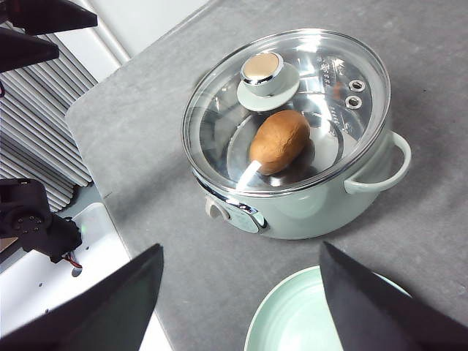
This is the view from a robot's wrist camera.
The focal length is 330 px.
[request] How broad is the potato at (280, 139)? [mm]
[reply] 81 mm.
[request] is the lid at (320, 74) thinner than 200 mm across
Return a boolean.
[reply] False
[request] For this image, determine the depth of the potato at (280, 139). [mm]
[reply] 402 mm.
